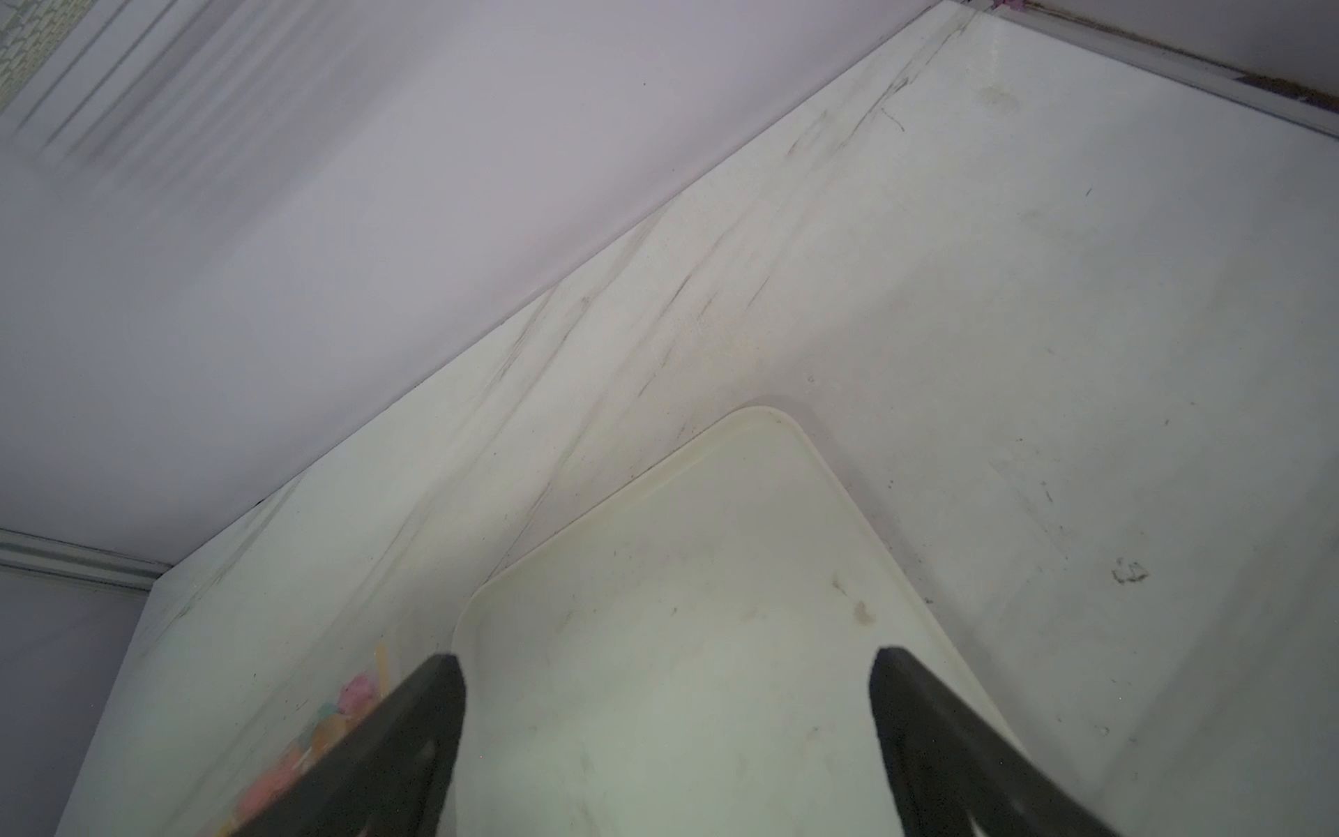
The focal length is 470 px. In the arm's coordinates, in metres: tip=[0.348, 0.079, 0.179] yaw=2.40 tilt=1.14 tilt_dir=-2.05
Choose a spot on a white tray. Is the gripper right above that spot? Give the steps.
White tray: pixel (667, 649)
Going straight down, the gripper lands at: (836, 721)
Gap right in the picture ≈ -0.085 m
Gap up in the picture ≈ 0.033 m
Picture right, in the arm's axes = (cos(yaw), sin(yaw)) = (cos(2.40), sin(2.40)) = (-0.737, 0.675)
Picture up, in the arm's axes = (-sin(yaw), cos(yaw)) = (-0.675, -0.737)
Move = gap right × picture right + gap up × picture up = -0.085 × (-0.737, 0.675) + 0.033 × (-0.675, -0.737) = (0.040, -0.082) m
Goal = tip + move = (0.348, 0.079) + (0.040, -0.082) = (0.388, -0.003) m
Distance to move = √(0.040² + (-0.082)²) = 0.091 m
Lined up (within 0.02 m)? 0.091 ≥ 0.02, so no
